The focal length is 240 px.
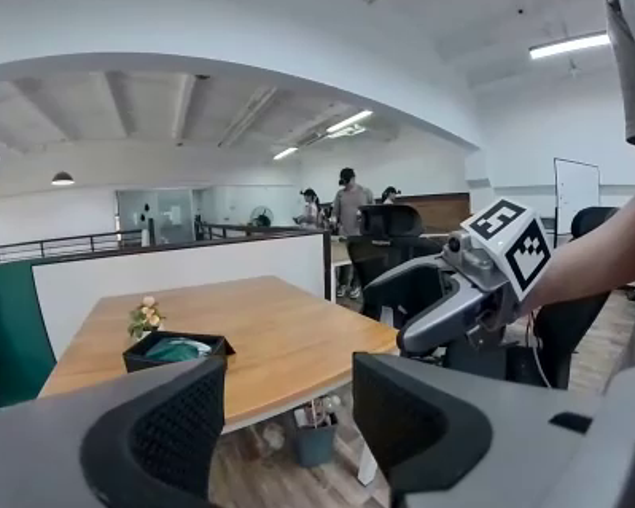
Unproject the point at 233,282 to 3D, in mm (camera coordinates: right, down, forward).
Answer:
(-484, 171, 1332)

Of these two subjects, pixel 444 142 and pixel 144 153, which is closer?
pixel 444 142

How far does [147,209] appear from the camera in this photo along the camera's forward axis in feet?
16.49

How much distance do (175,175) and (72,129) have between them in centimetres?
281.7

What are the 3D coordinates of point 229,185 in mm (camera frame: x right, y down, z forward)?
(-2301, -1814, 5914)

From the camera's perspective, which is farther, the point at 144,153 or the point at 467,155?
the point at 144,153

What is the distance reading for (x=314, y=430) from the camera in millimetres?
893

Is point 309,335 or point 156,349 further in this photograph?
point 309,335

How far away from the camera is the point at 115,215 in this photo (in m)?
4.67

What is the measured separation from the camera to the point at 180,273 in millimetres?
1204

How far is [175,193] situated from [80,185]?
2.44 m

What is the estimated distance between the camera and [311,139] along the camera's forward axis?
5.13m

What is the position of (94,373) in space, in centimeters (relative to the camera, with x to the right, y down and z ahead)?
(-55.7, 32.6, 43.4)

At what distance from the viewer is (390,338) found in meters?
0.72

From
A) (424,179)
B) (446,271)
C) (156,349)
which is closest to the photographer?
(446,271)

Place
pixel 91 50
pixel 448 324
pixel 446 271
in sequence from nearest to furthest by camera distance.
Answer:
1. pixel 448 324
2. pixel 446 271
3. pixel 91 50

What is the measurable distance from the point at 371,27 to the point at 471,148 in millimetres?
2551

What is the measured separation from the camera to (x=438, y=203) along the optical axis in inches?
169.43

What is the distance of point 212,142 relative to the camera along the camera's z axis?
5572 mm

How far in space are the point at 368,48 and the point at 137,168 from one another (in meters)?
5.67

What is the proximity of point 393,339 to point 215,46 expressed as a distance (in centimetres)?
184.7

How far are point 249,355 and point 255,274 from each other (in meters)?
0.89

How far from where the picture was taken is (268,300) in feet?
3.51
